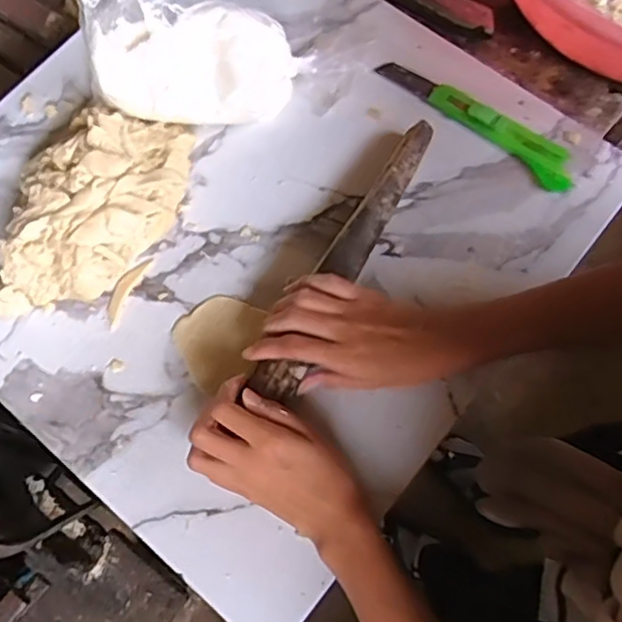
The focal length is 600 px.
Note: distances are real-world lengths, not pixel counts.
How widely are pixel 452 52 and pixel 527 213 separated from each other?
172 millimetres

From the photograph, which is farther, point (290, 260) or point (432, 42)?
point (432, 42)

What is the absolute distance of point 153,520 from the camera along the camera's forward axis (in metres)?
0.448

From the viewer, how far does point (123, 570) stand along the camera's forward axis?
2.120ft

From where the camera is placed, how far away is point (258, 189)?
1.735ft

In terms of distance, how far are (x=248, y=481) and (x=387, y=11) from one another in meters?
0.444

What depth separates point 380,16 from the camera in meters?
0.568

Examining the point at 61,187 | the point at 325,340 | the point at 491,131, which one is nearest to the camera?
the point at 325,340

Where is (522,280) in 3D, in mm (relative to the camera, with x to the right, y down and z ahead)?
(173, -25, 493)

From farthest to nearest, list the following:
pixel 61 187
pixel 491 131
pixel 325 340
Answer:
pixel 491 131, pixel 61 187, pixel 325 340

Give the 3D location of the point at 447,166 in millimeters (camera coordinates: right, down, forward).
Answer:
(119, -125, 524)

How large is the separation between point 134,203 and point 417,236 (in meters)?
0.234

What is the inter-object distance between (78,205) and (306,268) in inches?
7.34

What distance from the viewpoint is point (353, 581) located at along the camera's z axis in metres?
0.395

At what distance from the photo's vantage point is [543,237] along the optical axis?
1.649 ft

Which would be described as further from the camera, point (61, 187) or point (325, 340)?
point (61, 187)

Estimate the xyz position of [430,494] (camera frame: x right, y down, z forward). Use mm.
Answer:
(238, 367, 1204)

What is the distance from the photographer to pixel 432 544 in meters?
1.163

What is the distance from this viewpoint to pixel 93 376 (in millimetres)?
483

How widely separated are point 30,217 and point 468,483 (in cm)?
99.3

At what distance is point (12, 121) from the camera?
558mm

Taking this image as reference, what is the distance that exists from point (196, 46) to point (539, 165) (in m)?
0.302

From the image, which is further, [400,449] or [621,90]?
[621,90]
